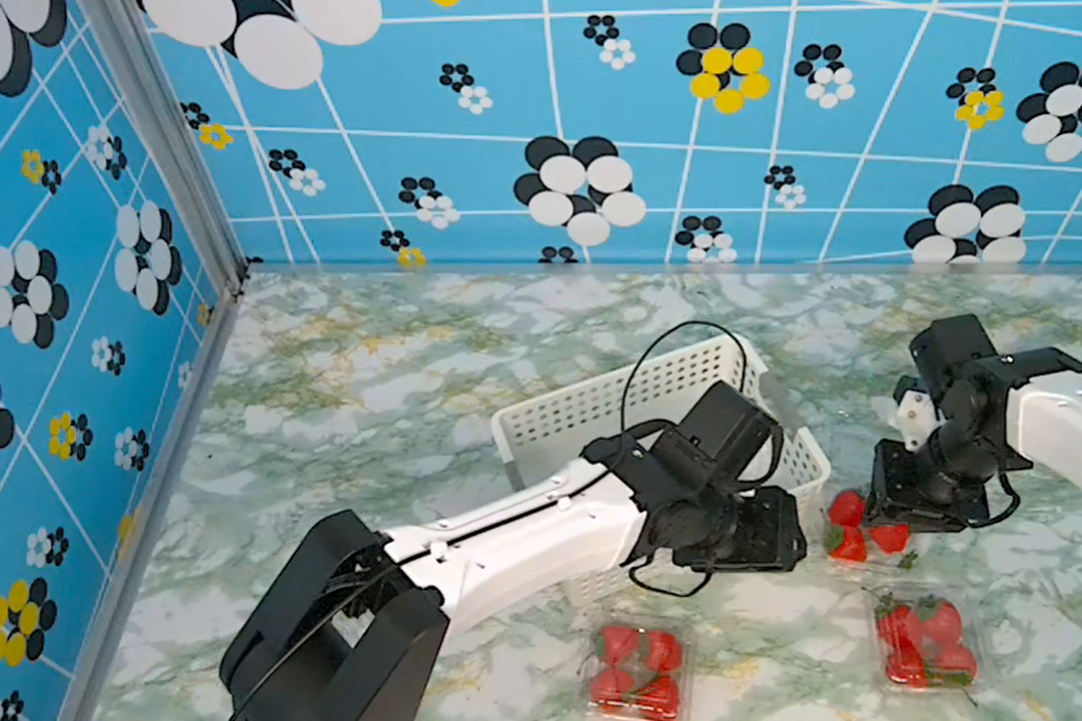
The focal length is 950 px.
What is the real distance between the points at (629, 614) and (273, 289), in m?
0.63
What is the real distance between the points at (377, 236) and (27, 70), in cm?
43.9
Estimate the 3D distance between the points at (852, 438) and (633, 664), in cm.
35.5
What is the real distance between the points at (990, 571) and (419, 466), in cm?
60.9
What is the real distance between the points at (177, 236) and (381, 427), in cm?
35.9
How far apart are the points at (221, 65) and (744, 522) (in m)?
0.75
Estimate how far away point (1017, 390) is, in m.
0.68
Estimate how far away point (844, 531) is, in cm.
95.1
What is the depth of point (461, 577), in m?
0.51
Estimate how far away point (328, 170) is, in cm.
115.1
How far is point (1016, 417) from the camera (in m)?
0.68
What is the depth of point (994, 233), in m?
1.23
